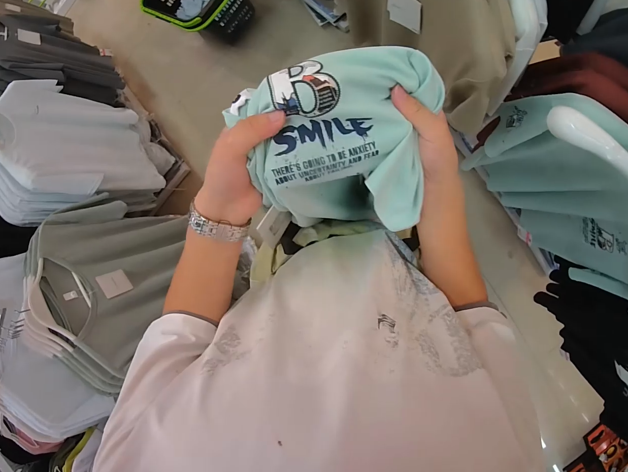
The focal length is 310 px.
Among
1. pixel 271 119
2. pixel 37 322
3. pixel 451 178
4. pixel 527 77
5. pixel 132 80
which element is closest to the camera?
pixel 271 119

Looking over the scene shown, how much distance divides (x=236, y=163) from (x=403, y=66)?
16.4 cm

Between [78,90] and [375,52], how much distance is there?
1.174m

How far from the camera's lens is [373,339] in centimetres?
26.0

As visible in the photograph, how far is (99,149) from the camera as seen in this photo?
75.0 cm

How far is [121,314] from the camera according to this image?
58.8 centimetres

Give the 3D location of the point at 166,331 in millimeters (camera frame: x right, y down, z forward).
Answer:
(-173, 117, 331)

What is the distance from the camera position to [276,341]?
10.53 inches

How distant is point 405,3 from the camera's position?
16.82 inches

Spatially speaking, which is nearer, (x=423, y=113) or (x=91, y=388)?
(x=423, y=113)

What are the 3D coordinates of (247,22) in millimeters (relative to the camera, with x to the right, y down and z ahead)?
(-315, -1063, 1268)

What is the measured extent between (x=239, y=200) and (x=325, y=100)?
120 mm

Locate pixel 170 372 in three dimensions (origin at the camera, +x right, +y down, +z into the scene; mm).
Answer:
(-147, 148, 284)

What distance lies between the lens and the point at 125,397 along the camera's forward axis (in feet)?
0.817

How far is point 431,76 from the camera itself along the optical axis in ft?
0.746

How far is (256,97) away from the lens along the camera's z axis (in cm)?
23.6

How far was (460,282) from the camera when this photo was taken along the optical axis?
1.134 feet

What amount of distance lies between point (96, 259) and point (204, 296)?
47.3cm

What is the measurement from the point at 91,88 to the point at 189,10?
711 millimetres

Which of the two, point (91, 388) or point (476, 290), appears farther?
point (91, 388)

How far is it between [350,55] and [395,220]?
6.41 inches

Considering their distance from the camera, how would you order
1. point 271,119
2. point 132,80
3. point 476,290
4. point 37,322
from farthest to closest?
1. point 132,80
2. point 37,322
3. point 476,290
4. point 271,119

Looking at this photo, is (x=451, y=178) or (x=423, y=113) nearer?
(x=423, y=113)
